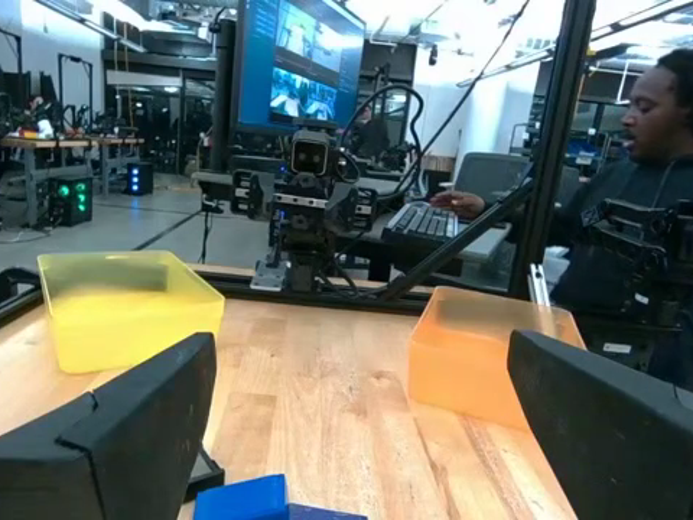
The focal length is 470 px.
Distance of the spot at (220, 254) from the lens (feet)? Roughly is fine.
Estimated at 11 feet.
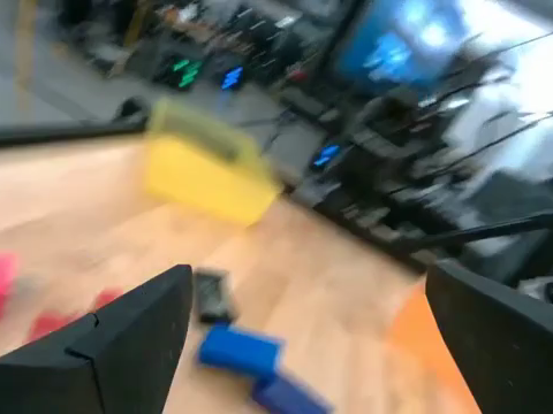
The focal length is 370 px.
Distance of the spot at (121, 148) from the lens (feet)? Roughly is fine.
Estimated at 2 feet.
